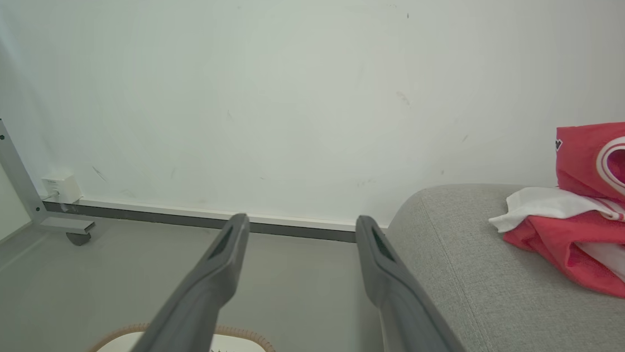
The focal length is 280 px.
What depth does the camera see the grey seat at [495, 301] at?
A) 25.9 cm B) 14.7 cm
A) 25.9 cm

depth from camera for the spot at pixel [54, 108]
A) 77.6 cm B) 47.6 cm
A) 77.6 cm

What is the depth value of the spot at pixel [352, 261]?
A) 145.5 cm B) 21.7 cm C) 40.9 cm D) 77.2 cm
D) 77.2 cm

The spot at pixel [94, 23] or the spot at pixel [73, 126]: which one is farther away from the camera?
A) the spot at pixel [94, 23] B) the spot at pixel [73, 126]
B) the spot at pixel [73, 126]

From the spot at pixel [256, 189], how far is the spot at pixel [287, 229]?
A) 7.9 cm B) 15.9 cm
B) 15.9 cm

Distance of the spot at pixel [256, 189] from the lens?
A) 36.9 cm B) 80.9 cm
B) 80.9 cm

The grey seat at [495, 301] and the spot at pixel [180, 160]: distance?
A) 47.8 cm B) 80.3 cm C) 226.0 cm D) 134.7 cm
B) 80.3 cm

How far away from the viewer does the spot at pixel [180, 160] sit?
A) 159.2 cm B) 112.8 cm C) 79.9 cm
C) 79.9 cm

